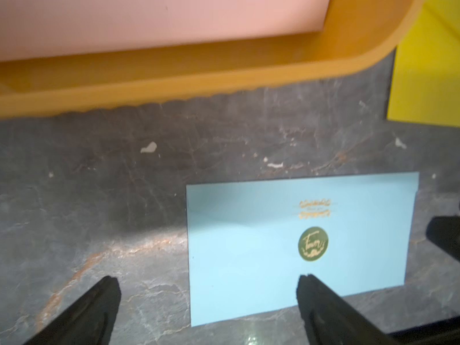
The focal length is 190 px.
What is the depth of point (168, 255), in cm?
14.8
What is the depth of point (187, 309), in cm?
15.7
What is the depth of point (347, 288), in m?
0.186
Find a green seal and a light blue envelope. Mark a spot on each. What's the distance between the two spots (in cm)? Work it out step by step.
Green seal: at (311, 246), depth ≈ 17.2 cm
Light blue envelope: at (248, 219), depth ≈ 15.7 cm
Difference in the image plane ≈ 6.5 cm
Depth difference = 17.2 − 15.7 = 1.5 cm
Total distance = √(difference in the image plane² + depth difference²) = √(6.5² + 1.5²) = 6.7 cm
